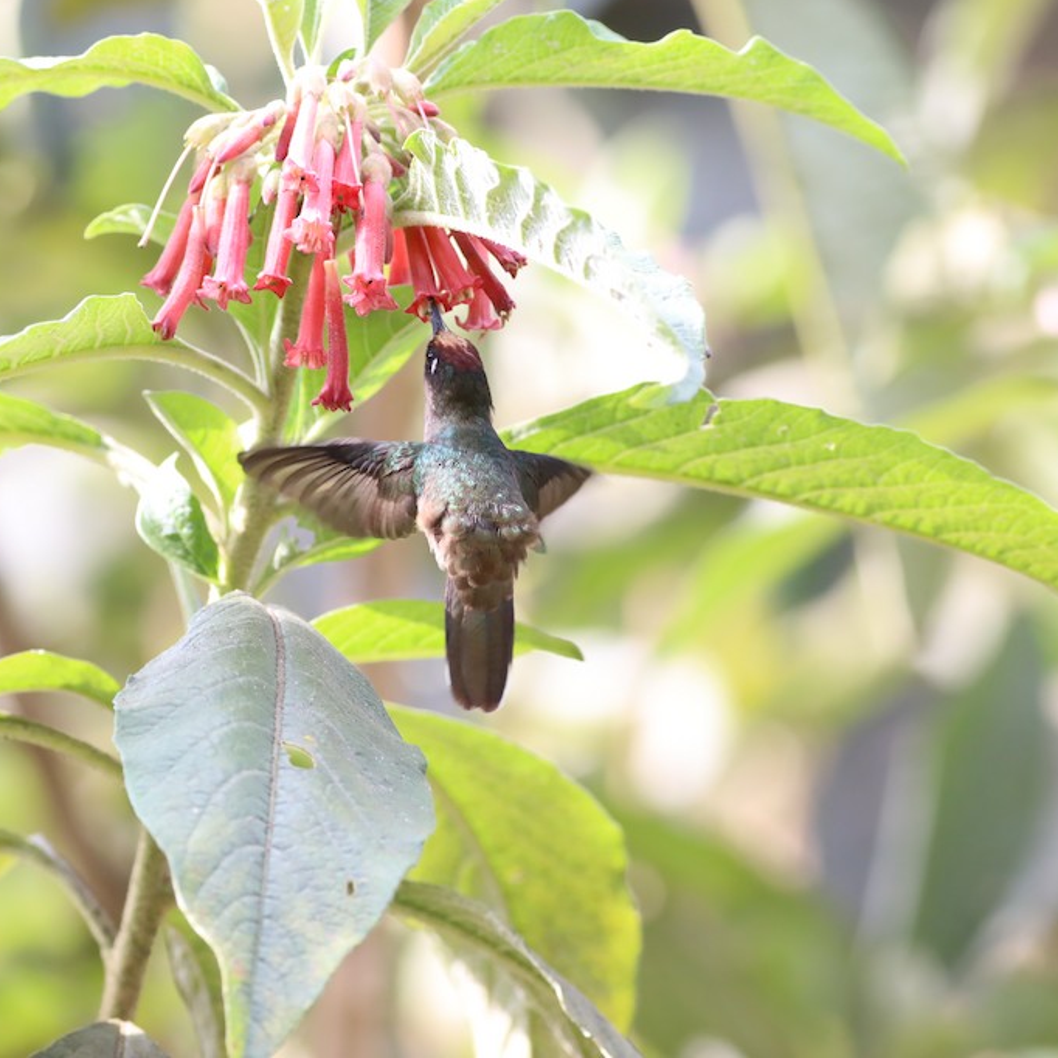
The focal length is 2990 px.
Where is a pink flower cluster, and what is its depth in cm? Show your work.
Location: (309, 216)
Opposite edges: (190, 182), (517, 267)
Apparent size = √((517 - 190)² + (267 - 182)²) = 338 px
True size ≈ 7.1 cm
Depth = focal length × true size / apparent size = 2990 × 7.1 / 338 = 62.8 cm
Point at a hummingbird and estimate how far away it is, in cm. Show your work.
Location: (439, 504)
Opposite edges: (432, 303), (506, 683)
Apparent size = √((506 - 432)² + (683 - 303)²) = 387 px
True size ≈ 8.7 cm
Depth = focal length × true size / apparent size = 2990 × 8.7 / 387 = 67.2 cm
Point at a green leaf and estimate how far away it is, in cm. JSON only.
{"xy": [847, 486], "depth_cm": 66.5}
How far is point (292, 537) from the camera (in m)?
0.683
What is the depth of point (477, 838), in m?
0.755
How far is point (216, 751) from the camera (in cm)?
57.3
